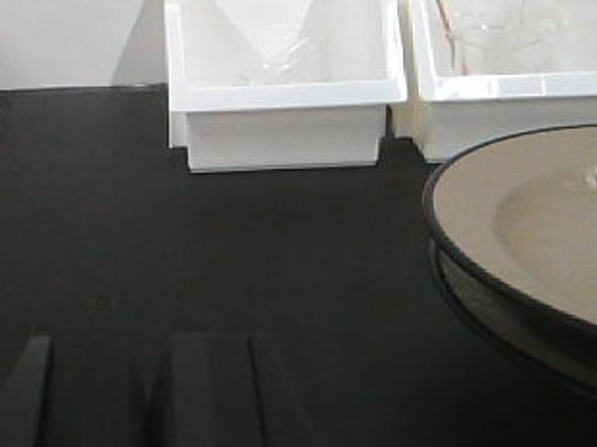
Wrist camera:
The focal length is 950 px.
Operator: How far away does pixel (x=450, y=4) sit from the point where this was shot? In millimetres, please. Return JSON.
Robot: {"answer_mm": 787}
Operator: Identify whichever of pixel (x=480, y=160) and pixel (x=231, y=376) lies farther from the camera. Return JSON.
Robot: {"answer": "pixel (x=480, y=160)"}
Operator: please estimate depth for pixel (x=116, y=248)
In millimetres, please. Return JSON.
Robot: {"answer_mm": 554}
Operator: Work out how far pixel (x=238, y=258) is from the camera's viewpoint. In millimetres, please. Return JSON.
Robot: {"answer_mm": 545}
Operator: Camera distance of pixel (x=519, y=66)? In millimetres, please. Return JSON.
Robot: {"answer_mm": 789}
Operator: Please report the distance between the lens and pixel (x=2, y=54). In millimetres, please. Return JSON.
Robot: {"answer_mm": 807}
